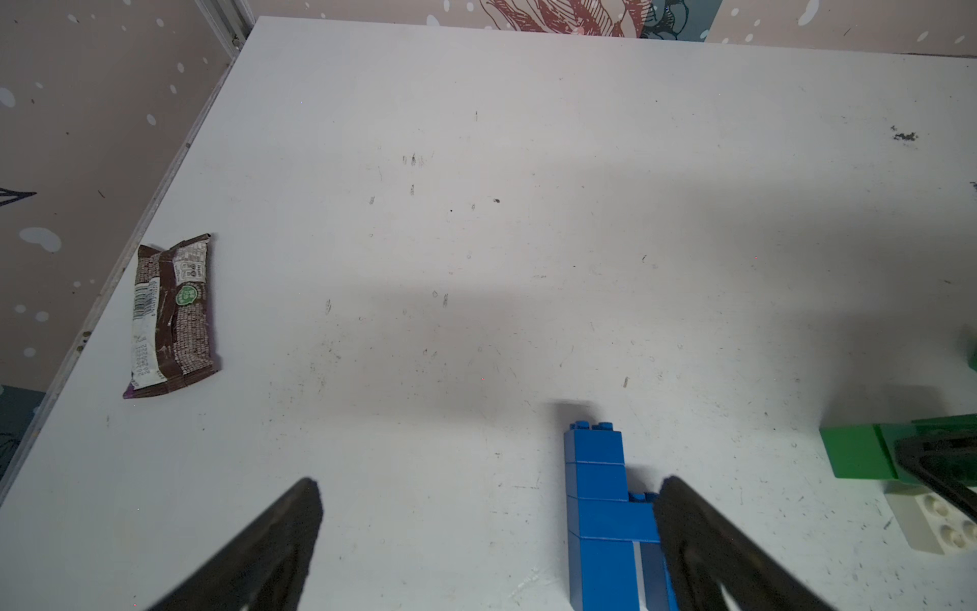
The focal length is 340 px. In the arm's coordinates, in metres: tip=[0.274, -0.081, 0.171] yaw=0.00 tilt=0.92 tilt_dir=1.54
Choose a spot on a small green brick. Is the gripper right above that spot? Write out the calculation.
Small green brick: pixel (856, 448)
Where the gripper would land: (476, 482)
Error right in the image ≈ 0.256 m
Error up in the image ≈ 0.018 m
Image right, in the arm's axes = (cos(yaw), sin(yaw)) = (cos(0.00), sin(0.00)) = (1.000, 0.000)
Image up, in the arm's axes = (-sin(yaw), cos(yaw)) = (0.000, 1.000)
Move = error right × image right + error up × image up = 0.256 × (1.000, 0.000) + 0.018 × (0.000, 1.000) = (0.256, 0.018) m
Target = tip + move = (0.274, -0.081) + (0.256, 0.018) = (0.530, -0.063) m
Length of the move = √(0.256² + 0.018²) = 0.257 m
Lined up (within 0.02 m)? 0.257 ≥ 0.02, so no
